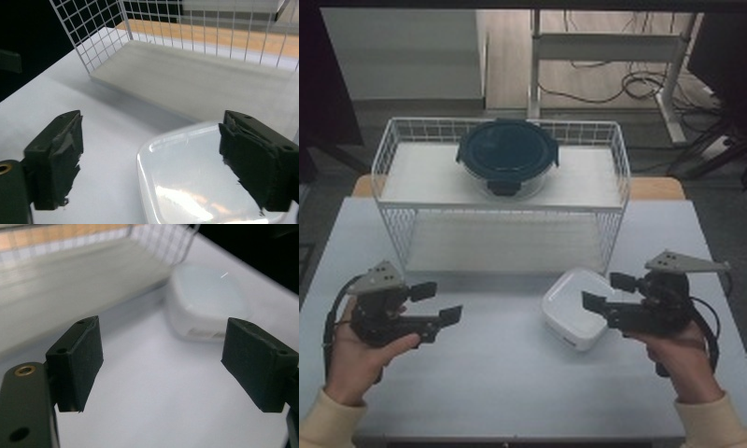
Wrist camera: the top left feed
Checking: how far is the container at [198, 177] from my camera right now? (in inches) Close to 7.8 inches.
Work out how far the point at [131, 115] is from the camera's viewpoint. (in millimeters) Around 364 millimeters.
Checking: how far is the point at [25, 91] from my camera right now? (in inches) Roughly 19.6 inches from the viewpoint.
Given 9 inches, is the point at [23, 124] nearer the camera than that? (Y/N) N
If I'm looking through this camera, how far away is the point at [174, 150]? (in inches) About 8.7 inches from the camera.
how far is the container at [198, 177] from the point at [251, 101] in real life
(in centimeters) Looks like 16.6 centimeters.
